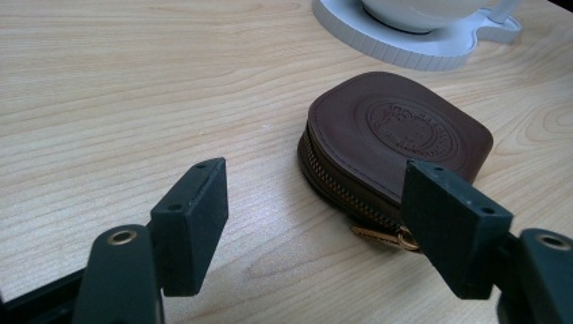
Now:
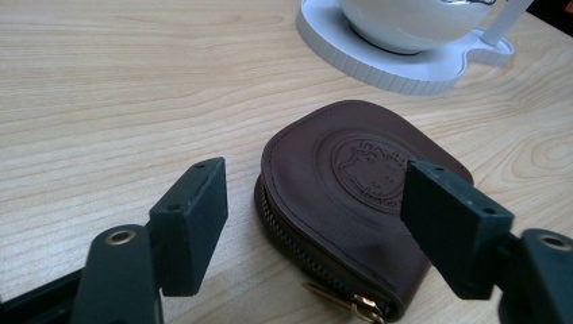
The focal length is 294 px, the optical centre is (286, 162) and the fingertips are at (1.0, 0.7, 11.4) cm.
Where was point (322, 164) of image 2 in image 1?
[360, 122]
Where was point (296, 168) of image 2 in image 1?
[339, 125]
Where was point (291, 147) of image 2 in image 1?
[331, 110]
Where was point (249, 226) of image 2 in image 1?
[295, 182]
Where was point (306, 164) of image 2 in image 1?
[346, 122]
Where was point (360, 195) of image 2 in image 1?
[396, 146]
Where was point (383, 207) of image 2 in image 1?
[417, 156]
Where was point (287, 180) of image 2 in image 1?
[332, 135]
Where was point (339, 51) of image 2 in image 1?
[357, 32]
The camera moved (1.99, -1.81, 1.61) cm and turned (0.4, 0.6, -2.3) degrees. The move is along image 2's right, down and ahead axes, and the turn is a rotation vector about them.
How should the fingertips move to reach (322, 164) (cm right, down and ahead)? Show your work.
In image 1: (360, 122)
Lens distortion: small
With the camera's turn undone = (360, 122) rotated by (-0.4, -0.6, 2.3) degrees = (358, 127)
Disparity in y = 127 − 164 = -37 px
Pixels from centre = 127 − 162 = -35 px
Depth = (focal length × move down − pixels from centre × move ahead) / disparity = (294 × (-1.81) − (-35) × 1.61) / (-37) = (-532.14 − (-56.35)) / (-37) = -475.79 / (-37) = 12.9 cm
Right of the camera = (x − centre x) × depth / focal length = (322 − 286) × 12.9 / 294 = 1.6 cm
Down from the camera = (y − centre y) × depth / focal length = (164 − 162) × 12.9 / 294 = 0.1 cm
Offset = (right, down, depth) − fingertips = (1.6, 0.1, 12.9) − (1.0, 0.7, 11.4) = (0.6, -0.6, 1.5) cm
Would closing now pinch that exact spot? no
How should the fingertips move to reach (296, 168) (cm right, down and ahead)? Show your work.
In image 1: (339, 125)
Lens distortion: small
With the camera's turn undone = (339, 125) rotated by (-0.4, -0.6, 2.3) degrees = (337, 129)
Disparity in x = 337 − 296 = 41 px
Pixels from centre = 337 − 286 = 51 px
Depth = (focal length × move right − pixels from centre × move ahead) / disparity = (294 × 1.99 − 51 × 1.61) / 41 = (585.06 − 82.11) / 41 = 502.95 / 41 = 12.3 cm
Right of the camera = (x − centre x) × depth / focal length = (296 − 286) × 12.3 / 294 = 0.4 cm
Down from the camera = (y − centre y) × depth / focal length = (168 − 162) × 12.3 / 294 = 0.3 cm
Offset = (right, down, depth) − fingertips = (0.4, 0.3, 12.3) − (1.0, 0.7, 11.4) = (-0.6, -0.4, 0.9) cm
Would closing now pinch that exact spot? maybe
